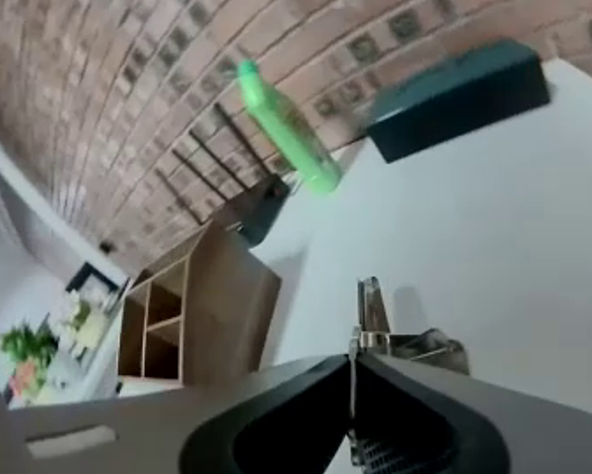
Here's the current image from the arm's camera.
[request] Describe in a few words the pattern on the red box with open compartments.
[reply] The compartment box is brown, not red.
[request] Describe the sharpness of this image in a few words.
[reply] Somewhat blurry and soft
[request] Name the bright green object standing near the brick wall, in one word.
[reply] Bottle
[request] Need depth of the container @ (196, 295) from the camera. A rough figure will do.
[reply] 10 inches.
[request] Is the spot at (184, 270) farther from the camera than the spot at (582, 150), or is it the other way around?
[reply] The spot at (184, 270).
